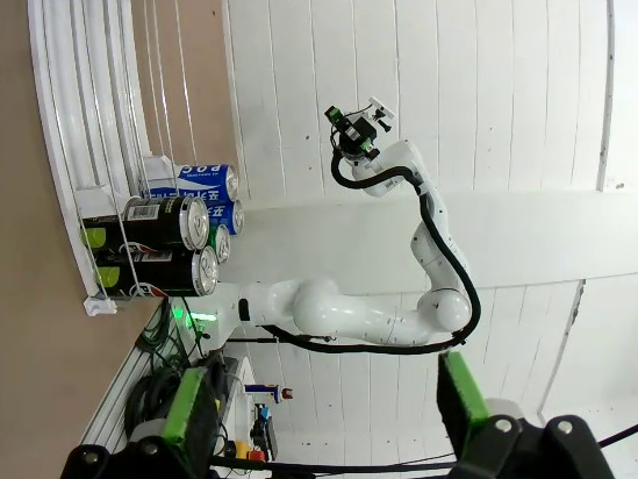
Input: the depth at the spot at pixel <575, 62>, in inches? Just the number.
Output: 68
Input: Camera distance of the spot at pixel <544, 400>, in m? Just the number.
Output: 2.72
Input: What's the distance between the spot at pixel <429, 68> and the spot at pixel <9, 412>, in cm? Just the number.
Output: 196
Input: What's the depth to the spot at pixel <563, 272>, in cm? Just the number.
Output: 216
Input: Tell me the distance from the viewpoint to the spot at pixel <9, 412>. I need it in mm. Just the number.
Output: 280
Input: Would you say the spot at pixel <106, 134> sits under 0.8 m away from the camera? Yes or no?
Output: yes
